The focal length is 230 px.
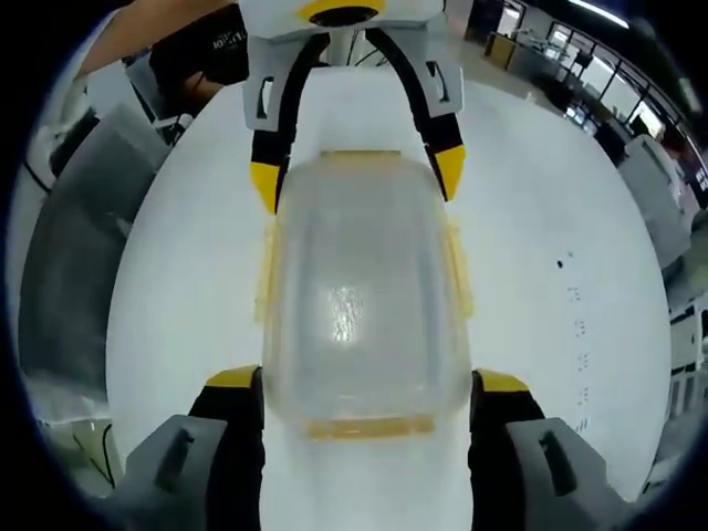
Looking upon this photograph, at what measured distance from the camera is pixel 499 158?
27.4 centimetres

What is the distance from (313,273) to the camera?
17.1 cm

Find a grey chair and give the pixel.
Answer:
(77, 242)

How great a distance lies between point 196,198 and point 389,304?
0.265 metres

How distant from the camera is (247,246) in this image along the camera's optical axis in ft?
0.682

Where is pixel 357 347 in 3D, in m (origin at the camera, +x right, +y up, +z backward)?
(-0.004, -0.052, -0.149)

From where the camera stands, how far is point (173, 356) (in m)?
0.162

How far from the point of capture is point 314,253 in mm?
176

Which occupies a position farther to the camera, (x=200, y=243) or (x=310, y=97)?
(x=310, y=97)

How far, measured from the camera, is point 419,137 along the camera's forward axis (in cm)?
27.6

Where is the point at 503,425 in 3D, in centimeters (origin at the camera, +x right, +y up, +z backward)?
(4.5, -5.1, -5.3)

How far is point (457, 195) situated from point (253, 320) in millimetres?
243

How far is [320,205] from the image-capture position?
0.626 feet

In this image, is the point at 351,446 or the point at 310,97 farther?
the point at 310,97

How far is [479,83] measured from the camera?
15.86 inches

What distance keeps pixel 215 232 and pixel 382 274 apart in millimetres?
183

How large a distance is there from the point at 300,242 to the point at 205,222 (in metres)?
0.138

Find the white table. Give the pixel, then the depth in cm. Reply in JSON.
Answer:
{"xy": [553, 198], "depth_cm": 25.5}

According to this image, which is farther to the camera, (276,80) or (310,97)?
(310,97)
